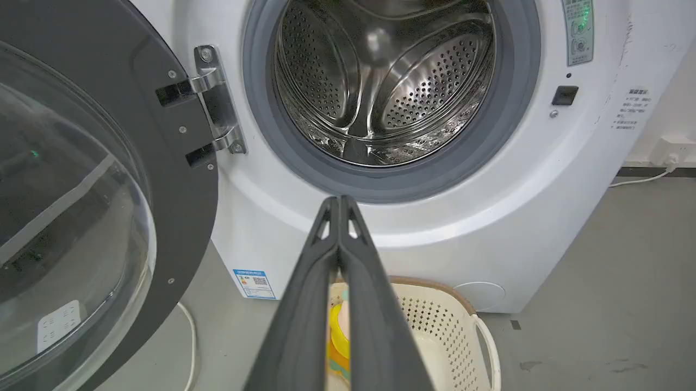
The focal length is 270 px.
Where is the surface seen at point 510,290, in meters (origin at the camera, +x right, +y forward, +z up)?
(0.316, 0.491, -0.193)

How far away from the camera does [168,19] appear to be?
27.1cm

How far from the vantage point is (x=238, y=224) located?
1.497 feet

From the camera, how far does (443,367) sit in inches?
19.38

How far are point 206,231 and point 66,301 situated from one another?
15.6cm

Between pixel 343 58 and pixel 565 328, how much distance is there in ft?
2.308

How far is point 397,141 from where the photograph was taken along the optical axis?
0.463 m

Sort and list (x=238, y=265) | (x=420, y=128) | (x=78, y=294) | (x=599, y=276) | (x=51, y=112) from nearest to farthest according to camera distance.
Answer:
(x=51, y=112), (x=78, y=294), (x=420, y=128), (x=238, y=265), (x=599, y=276)

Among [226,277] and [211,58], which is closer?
[211,58]

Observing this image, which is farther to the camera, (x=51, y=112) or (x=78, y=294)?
(x=78, y=294)

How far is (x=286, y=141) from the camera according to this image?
36.9cm

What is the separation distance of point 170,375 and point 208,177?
1.562ft

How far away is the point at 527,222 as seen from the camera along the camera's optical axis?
15.08 inches

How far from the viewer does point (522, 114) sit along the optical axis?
1.016ft

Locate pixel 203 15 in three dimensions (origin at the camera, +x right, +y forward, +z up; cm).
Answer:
(-15.5, 28.4, 19.2)

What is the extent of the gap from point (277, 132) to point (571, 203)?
41.8 cm

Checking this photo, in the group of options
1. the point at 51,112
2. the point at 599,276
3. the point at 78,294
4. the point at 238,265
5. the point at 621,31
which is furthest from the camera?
the point at 599,276

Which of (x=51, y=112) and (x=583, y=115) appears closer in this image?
(x=51, y=112)

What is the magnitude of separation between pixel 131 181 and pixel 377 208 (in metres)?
0.314

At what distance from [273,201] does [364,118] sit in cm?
21.2

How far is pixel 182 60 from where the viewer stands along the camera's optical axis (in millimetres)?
302

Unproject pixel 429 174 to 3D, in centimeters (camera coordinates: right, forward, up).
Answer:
(12.8, 39.3, 2.3)

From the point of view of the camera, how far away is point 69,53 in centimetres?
19.9
